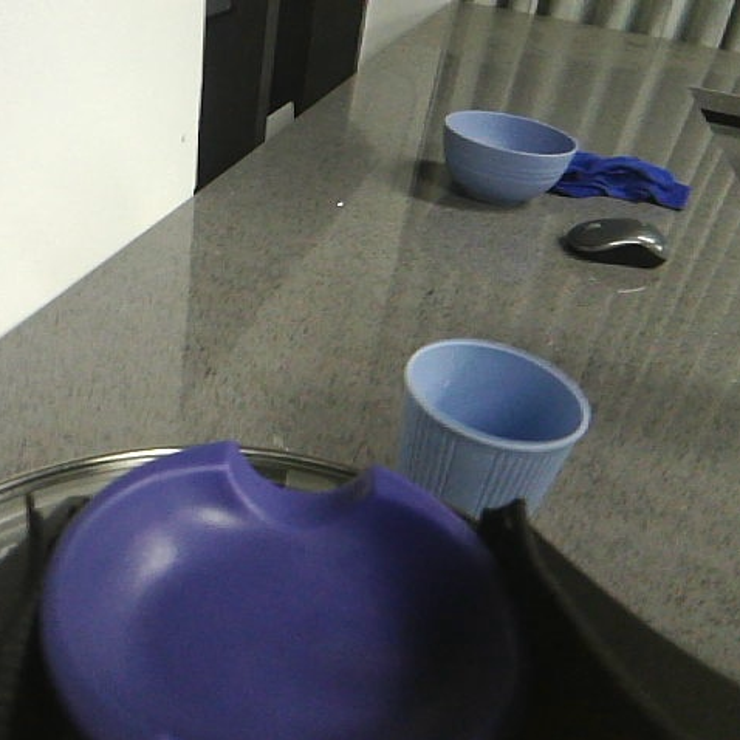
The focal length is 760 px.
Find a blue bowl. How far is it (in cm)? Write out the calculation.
Position in the image: (510, 154)
Edge pixels: (445, 157), (573, 157)
Apparent size = 573 - 445 = 128 px
Physical size ~ 13.1 cm
Distance from the camera = focal length * physical size / apparent size = 760 * 13.1 / 128 = 77.8 cm
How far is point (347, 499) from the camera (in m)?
0.099
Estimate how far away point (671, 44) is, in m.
2.098
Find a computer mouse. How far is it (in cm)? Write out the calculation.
Position in the image: (615, 242)
Edge pixels: (617, 219), (617, 262)
Apparent size = 262 - 219 = 43 px
Physical size ~ 4.3 cm
Distance from the camera = focal length * physical size / apparent size = 760 * 4.3 / 43 = 76.0 cm
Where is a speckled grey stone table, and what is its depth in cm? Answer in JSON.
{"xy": [307, 294], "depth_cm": 61.1}
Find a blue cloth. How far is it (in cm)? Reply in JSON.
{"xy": [626, 178], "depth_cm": 91.3}
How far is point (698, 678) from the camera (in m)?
0.068
